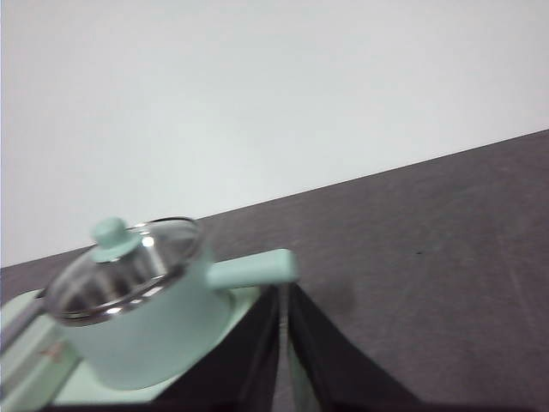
Does reaching the pot @ (141, 305) mean moving the hand left or right?

Left.

The pot @ (141, 305) — how far ahead of the fingertips along the approach axis?

Approx. 16.6 cm.

